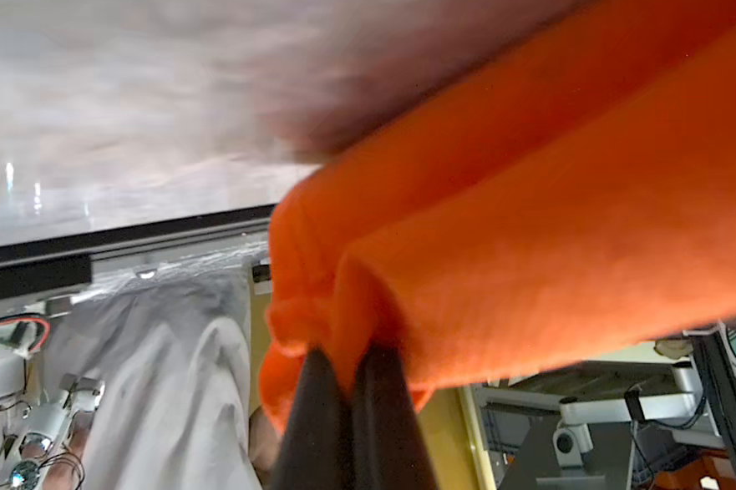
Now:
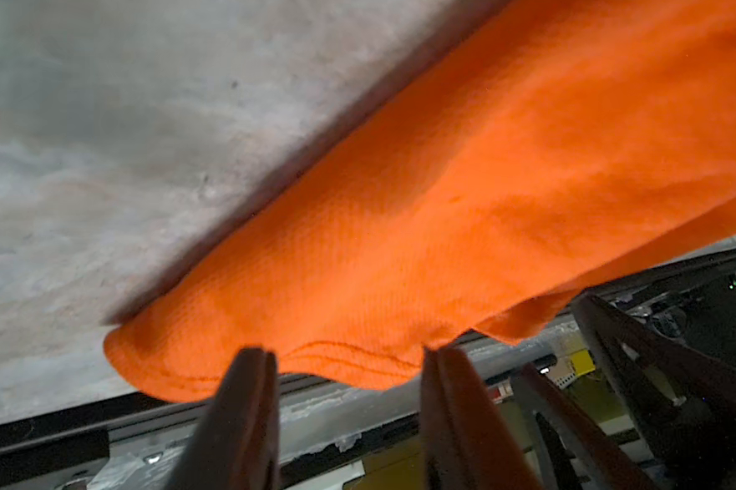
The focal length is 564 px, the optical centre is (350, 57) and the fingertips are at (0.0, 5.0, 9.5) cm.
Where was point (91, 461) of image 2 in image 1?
[78, 283]
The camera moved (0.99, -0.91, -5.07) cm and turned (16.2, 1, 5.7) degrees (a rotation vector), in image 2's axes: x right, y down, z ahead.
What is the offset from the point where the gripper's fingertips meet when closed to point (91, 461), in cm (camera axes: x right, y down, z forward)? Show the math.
Match in image 1: (78, 283)
Lens distortion: small, but non-square pixels can throw off triangulation
Depth by eye ≈ 20.4 cm
Right of the camera ≈ -9.4 cm
Down from the camera ≈ 13.7 cm
From the fingertips = (right, down, depth) - fingertips = (-9.4, 13.7, 20.4) - (0.0, 5.0, 9.5) = (-9.4, 8.7, 10.9) cm
Between the fingers? no
